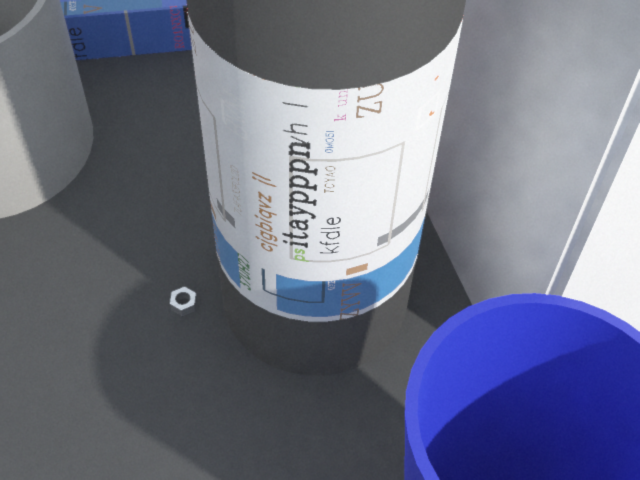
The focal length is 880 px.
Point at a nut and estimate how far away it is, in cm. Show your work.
Location: (183, 295)
Edges: (183, 287), (183, 315)
Apparent size = 315 - 287 = 28 px
Actual size ≈ 1.2 cm
Depth = focal length · actual size / apparent size = 880 · 1.2 / 28 = 37.7 cm
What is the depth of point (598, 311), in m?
0.229
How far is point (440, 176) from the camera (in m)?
0.361
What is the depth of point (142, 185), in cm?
39.3
